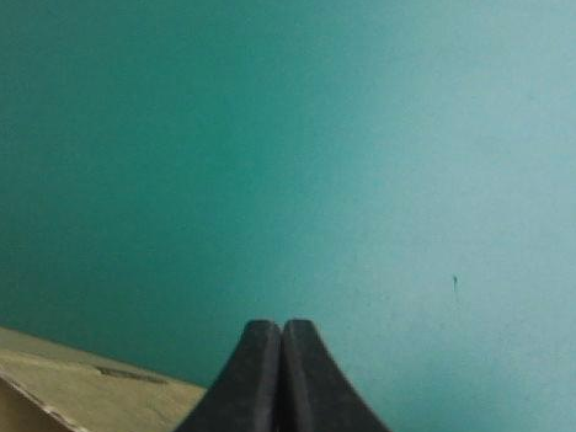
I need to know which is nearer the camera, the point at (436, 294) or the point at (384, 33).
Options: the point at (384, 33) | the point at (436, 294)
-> the point at (436, 294)
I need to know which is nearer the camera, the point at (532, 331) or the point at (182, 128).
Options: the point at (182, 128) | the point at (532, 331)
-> the point at (532, 331)
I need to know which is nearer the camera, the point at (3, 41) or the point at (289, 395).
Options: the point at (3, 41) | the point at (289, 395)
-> the point at (289, 395)
